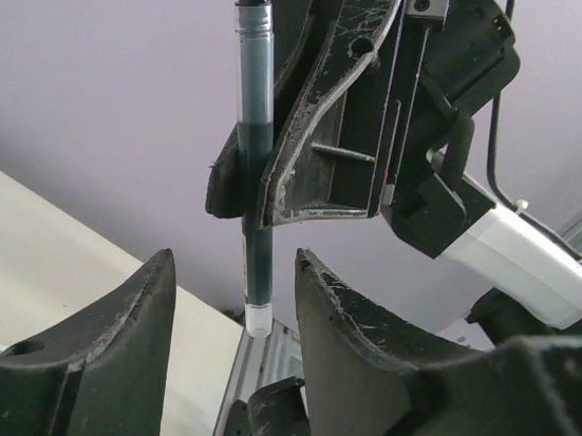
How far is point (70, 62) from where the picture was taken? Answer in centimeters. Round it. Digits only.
66
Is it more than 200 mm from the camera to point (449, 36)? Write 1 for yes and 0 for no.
1
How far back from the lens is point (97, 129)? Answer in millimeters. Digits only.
697
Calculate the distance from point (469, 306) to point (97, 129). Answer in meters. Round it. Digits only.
0.68
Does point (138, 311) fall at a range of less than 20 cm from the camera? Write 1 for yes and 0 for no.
1
